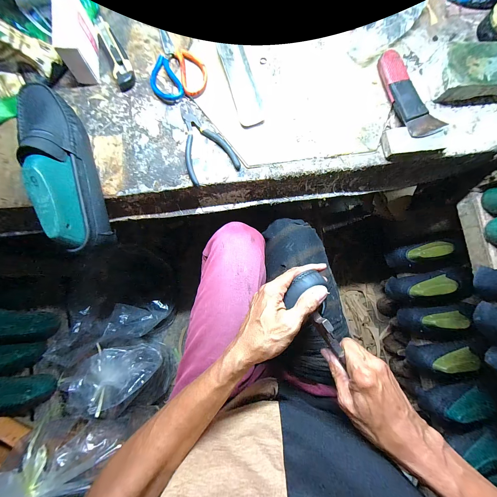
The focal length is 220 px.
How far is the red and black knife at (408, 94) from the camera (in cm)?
40.5
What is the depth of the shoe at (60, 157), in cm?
33.9
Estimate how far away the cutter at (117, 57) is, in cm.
40.8
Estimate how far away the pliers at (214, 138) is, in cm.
39.4
